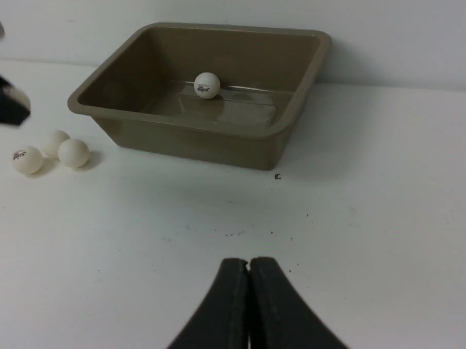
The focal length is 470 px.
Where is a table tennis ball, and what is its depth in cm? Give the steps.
Position in the image: (207, 82)
Endpoints: (197, 76), (216, 95)
Size in the image = sqrt((216 - 197)^2 + (95 - 76)^2) = 27 px
Actual size: about 4.0 cm
Distance = focal length * actual size / size in the image = 470 * 4.0 / 27 = 69.6 cm
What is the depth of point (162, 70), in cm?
76.8
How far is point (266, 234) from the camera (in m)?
0.520
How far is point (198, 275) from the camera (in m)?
0.496
